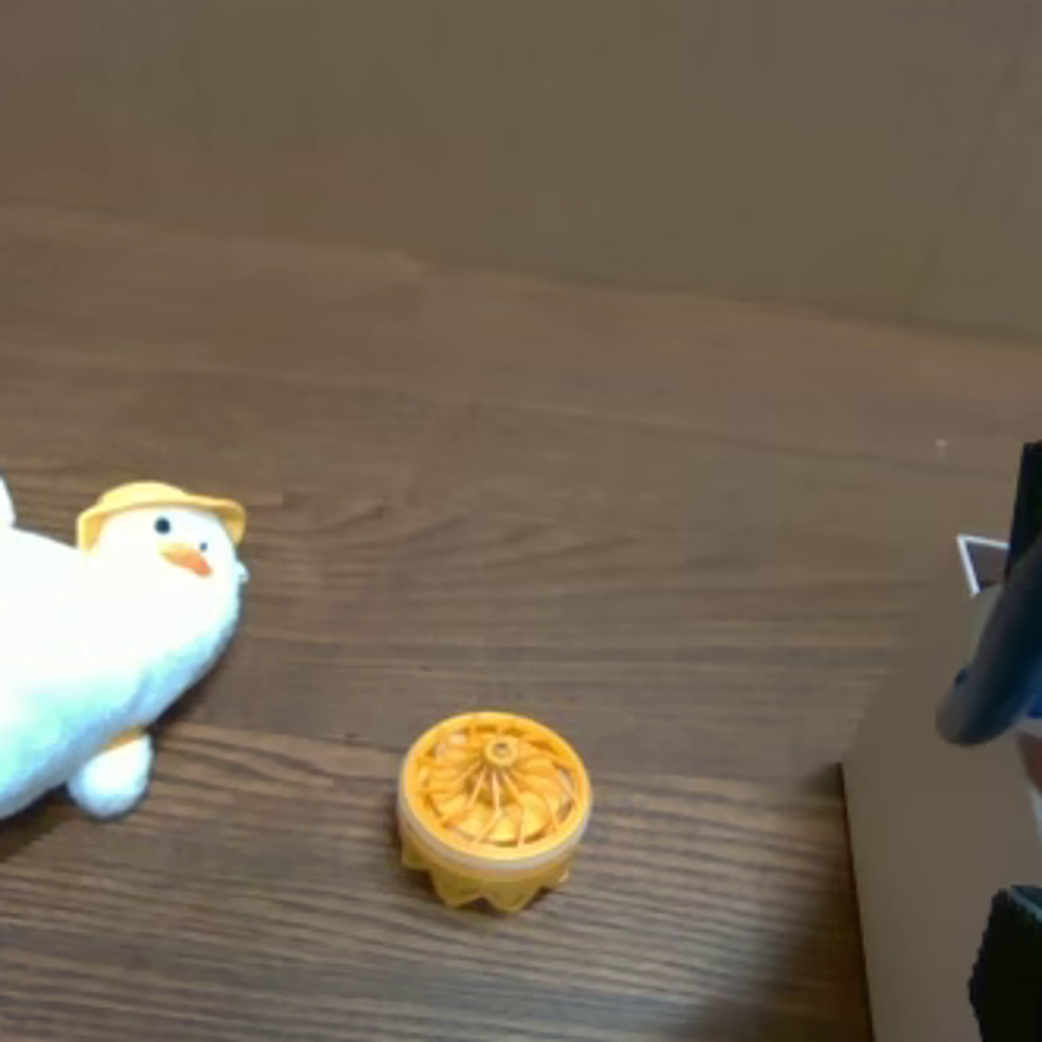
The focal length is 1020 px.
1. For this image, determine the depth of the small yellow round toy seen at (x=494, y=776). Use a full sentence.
The z-distance from the camera to the small yellow round toy seen at (x=494, y=776) is 0.275 meters.
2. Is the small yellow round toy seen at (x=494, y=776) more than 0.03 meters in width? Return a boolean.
True
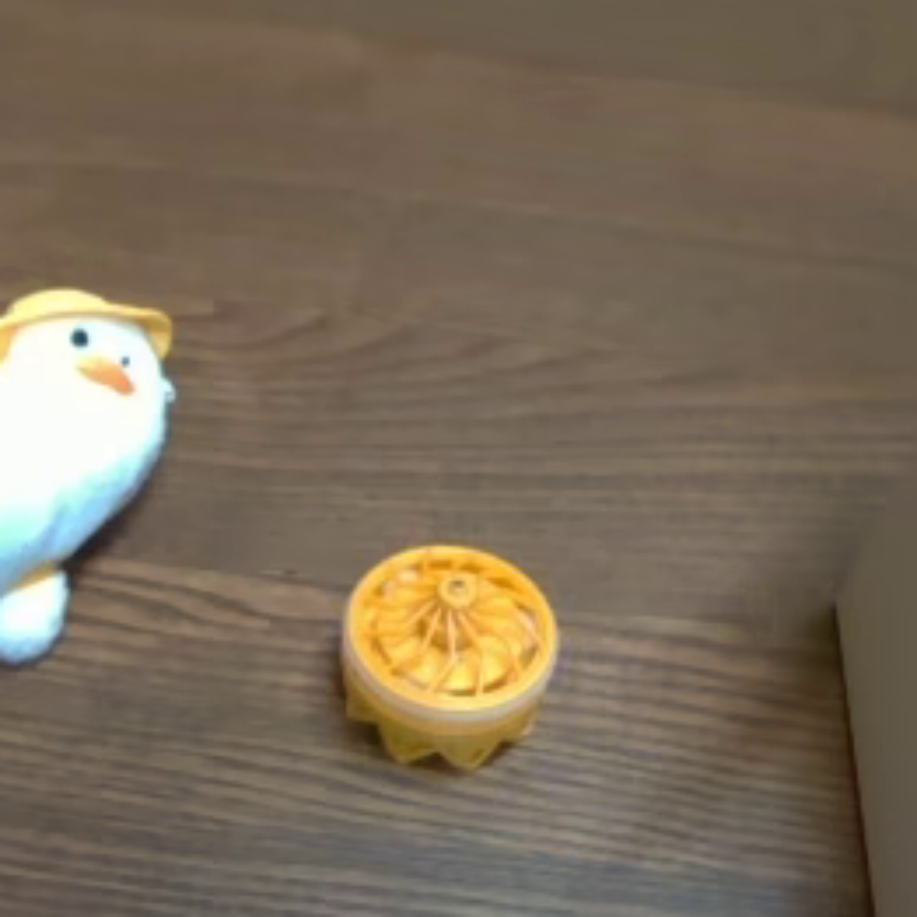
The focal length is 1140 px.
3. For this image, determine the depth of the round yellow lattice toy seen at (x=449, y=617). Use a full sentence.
The z-distance from the camera to the round yellow lattice toy seen at (x=449, y=617) is 0.274 meters.
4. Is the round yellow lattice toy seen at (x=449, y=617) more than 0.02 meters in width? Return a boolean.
True
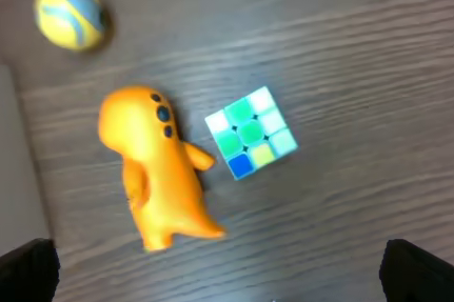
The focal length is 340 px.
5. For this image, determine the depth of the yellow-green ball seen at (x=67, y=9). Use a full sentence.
The z-distance from the camera to the yellow-green ball seen at (x=67, y=9) is 0.278 meters.
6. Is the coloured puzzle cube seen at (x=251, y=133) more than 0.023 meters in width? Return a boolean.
True
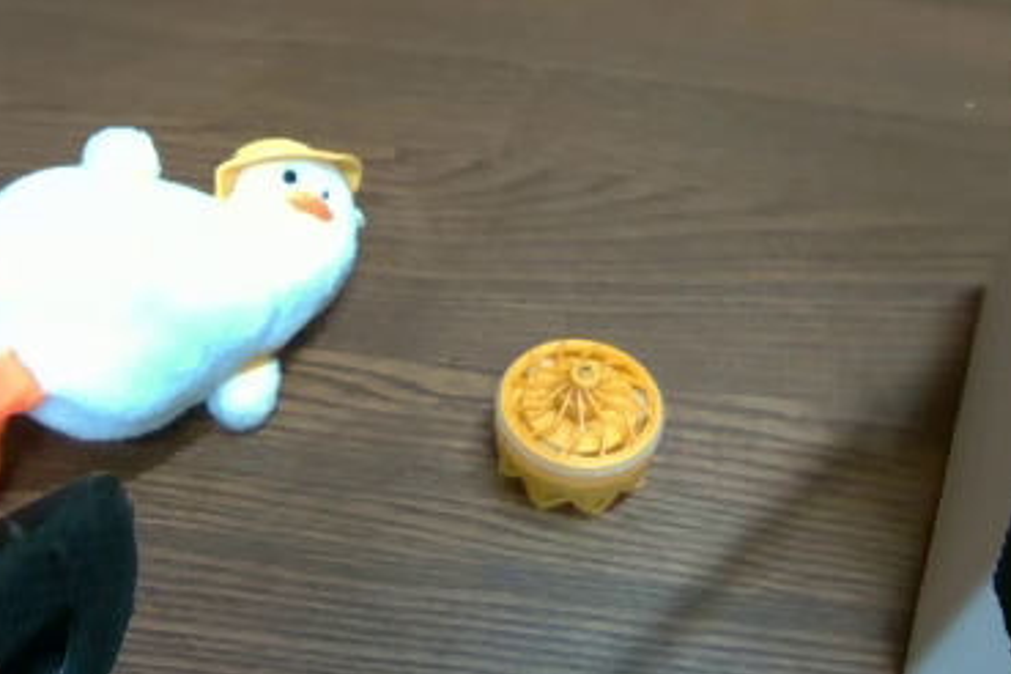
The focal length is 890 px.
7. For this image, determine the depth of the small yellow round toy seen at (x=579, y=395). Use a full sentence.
The z-distance from the camera to the small yellow round toy seen at (x=579, y=395) is 0.275 meters.
